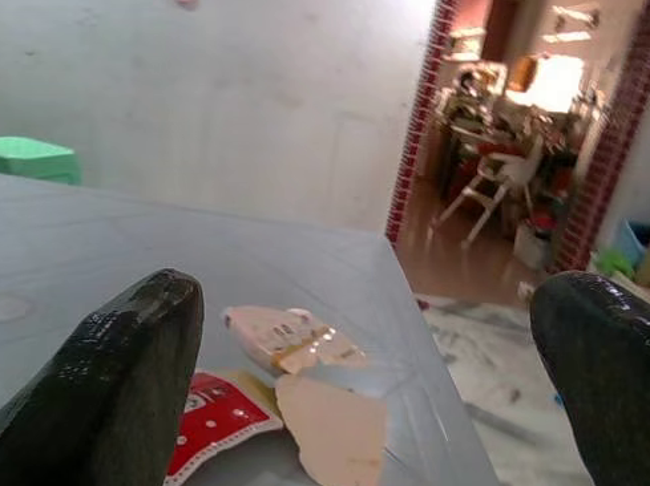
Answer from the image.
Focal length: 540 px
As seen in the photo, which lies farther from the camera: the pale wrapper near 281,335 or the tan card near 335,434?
pale wrapper
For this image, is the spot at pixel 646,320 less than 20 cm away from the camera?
Yes
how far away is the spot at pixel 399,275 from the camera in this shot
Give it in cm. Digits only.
70.1
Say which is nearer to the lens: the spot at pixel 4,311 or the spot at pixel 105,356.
spot at pixel 105,356
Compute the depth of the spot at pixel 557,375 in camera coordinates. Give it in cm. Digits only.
9.3
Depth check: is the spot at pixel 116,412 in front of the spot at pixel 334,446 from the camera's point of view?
Yes
